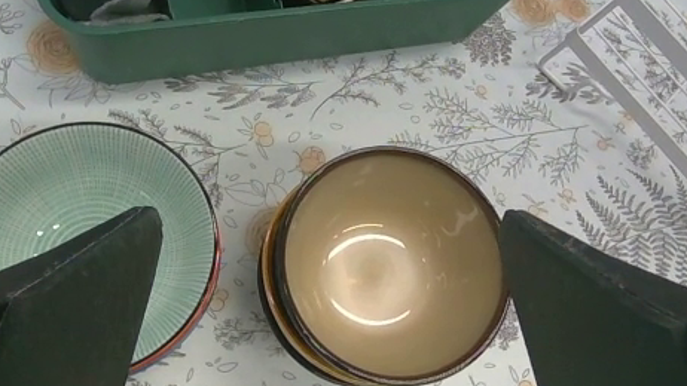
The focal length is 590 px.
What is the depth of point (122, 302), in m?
0.126
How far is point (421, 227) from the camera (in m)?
0.314
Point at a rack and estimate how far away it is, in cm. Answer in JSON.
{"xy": [681, 66], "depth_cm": 36.0}
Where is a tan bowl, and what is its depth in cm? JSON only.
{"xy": [391, 287], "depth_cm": 31.5}
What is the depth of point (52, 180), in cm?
27.6
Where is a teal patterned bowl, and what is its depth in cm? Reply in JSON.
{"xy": [67, 177], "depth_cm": 28.1}
